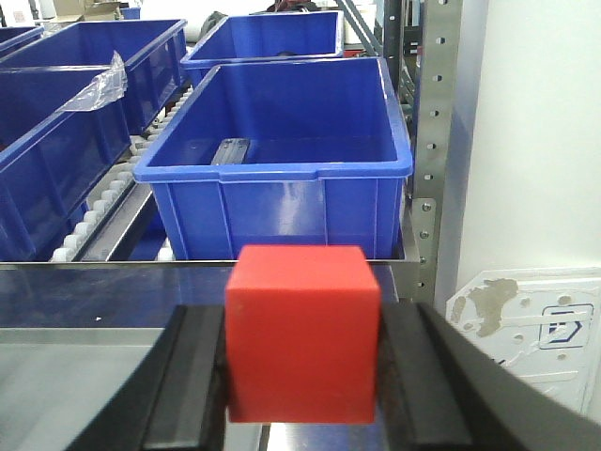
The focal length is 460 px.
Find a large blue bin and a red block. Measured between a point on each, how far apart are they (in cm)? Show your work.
Large blue bin: at (320, 178), depth ≈ 56.3 cm
Red block: at (303, 303), depth ≈ 9.5 cm
Difference in the image plane ≈ 6.2 cm
Depth difference = 56.3 - 9.5 = 46.8 cm
Total distance = √(difference in the image plane² + depth difference²) = √(6.2² + 46.8²) = 47.2 cm
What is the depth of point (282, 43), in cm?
120.0
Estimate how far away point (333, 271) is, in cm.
10.2
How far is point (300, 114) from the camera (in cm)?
96.1
